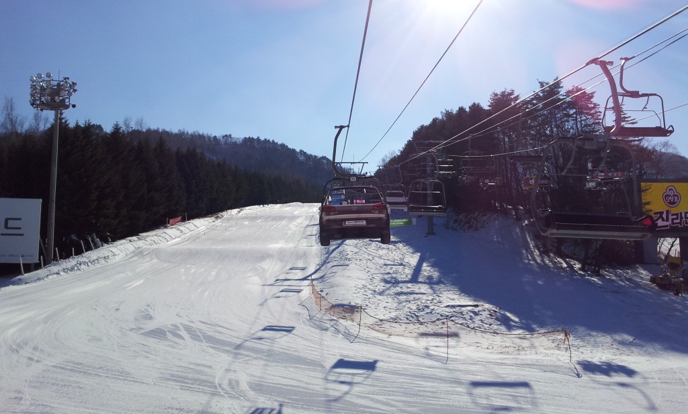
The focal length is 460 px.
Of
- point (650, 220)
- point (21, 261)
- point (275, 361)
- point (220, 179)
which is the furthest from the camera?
point (220, 179)

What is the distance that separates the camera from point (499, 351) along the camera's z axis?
17.3 metres

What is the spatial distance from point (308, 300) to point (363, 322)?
413cm

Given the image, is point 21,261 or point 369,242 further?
point 369,242

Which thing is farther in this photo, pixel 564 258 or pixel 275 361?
pixel 564 258

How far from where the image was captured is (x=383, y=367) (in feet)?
45.8

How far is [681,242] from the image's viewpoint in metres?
30.2

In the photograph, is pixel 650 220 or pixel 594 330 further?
pixel 594 330

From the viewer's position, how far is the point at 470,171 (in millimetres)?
23203

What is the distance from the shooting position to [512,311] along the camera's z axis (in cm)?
2511

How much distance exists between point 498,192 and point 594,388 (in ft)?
105

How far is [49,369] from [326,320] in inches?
418

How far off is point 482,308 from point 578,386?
1140 centimetres

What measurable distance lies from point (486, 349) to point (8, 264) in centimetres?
3229

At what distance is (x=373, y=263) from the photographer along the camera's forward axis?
114 ft

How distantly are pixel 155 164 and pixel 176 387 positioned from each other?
1635 inches

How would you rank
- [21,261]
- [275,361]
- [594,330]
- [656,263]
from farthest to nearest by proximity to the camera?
[656,263] > [21,261] > [594,330] > [275,361]

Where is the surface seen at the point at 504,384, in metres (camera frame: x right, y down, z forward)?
(4.45, 4.90, 12.70)

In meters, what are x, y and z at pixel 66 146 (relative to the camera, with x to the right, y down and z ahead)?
(-19.94, -4.36, 32.94)

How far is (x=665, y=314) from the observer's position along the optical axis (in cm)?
2491

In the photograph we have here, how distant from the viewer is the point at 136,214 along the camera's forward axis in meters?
41.5

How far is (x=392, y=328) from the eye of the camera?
66.5ft

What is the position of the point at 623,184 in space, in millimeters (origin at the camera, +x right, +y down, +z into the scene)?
(5755, -464, 9461)
